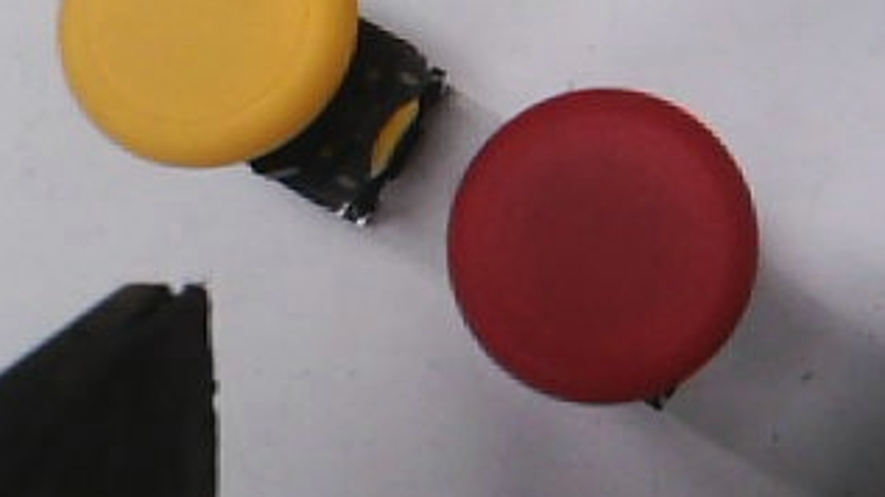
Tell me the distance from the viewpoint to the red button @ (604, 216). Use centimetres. Around 16.9 cm.
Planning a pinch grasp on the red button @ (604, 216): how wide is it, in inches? 1.5 in or so.
